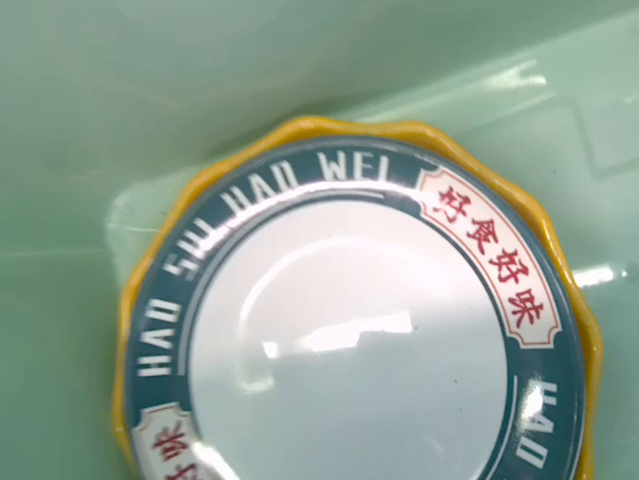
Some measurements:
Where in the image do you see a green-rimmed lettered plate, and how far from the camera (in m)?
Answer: (350, 380), 0.204 m
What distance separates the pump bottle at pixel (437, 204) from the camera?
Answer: Not in the image
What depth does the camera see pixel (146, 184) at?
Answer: 0.247 m
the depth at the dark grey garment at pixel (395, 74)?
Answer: Not in view
